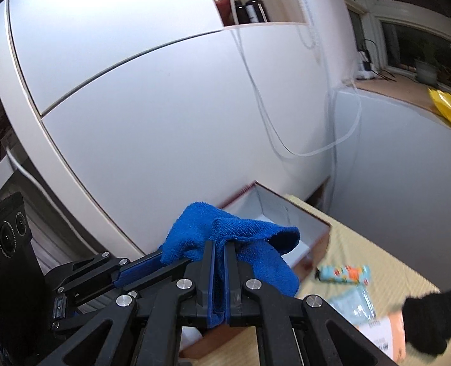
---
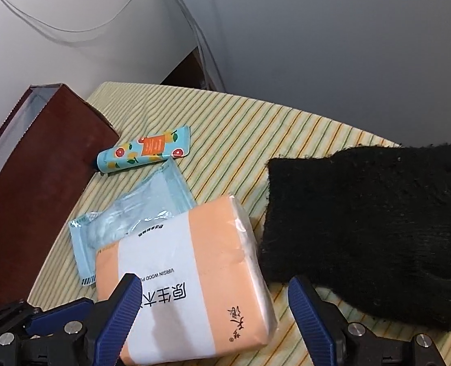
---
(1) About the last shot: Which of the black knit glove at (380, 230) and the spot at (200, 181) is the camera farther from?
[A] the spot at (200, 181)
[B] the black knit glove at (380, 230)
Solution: A
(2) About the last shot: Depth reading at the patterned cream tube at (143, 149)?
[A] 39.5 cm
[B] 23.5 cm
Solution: B
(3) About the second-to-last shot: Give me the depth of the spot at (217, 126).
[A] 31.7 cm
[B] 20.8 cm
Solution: A
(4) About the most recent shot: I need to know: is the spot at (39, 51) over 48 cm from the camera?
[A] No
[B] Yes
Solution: A
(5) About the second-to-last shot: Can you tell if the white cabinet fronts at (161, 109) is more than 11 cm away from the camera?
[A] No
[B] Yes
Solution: B
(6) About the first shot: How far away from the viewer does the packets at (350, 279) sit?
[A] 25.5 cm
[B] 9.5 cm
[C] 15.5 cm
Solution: A
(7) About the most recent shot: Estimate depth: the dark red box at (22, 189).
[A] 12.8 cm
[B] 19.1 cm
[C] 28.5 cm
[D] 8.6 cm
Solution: B
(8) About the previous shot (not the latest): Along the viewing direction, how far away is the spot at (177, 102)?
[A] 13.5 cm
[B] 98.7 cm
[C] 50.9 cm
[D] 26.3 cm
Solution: D
